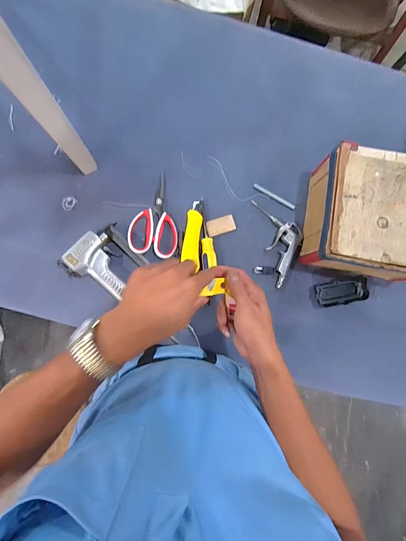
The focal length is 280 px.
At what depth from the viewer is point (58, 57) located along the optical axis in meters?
0.631

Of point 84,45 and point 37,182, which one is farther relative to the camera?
point 84,45

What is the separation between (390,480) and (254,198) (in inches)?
65.35

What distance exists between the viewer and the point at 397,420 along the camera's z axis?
1420mm

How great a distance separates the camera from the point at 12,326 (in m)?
1.274

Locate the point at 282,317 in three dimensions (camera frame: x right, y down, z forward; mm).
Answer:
(172, 101, 615)

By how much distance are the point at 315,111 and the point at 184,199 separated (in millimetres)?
382

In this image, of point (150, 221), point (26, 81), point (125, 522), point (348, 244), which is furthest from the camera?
point (150, 221)

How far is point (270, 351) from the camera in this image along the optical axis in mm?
375

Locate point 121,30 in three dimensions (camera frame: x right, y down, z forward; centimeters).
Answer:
(-20.9, -61.3, 72.6)

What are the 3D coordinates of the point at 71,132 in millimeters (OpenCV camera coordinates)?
(-213, -224, 461)

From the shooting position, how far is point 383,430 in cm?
145.0

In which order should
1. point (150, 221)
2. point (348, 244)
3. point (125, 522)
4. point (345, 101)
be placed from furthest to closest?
point (345, 101) → point (150, 221) → point (348, 244) → point (125, 522)

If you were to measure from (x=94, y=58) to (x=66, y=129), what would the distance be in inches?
13.82

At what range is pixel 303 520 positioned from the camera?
0.228 metres

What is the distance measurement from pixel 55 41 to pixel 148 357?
0.724m

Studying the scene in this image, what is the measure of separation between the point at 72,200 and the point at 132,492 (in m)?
0.547

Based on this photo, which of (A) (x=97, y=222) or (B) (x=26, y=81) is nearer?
(B) (x=26, y=81)

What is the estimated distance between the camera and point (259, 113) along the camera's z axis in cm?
66.7

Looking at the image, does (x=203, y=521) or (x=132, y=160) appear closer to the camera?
(x=203, y=521)

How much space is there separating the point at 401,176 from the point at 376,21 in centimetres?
103.7

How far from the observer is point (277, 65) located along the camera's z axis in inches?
27.67

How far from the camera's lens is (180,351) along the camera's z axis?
1.736 feet
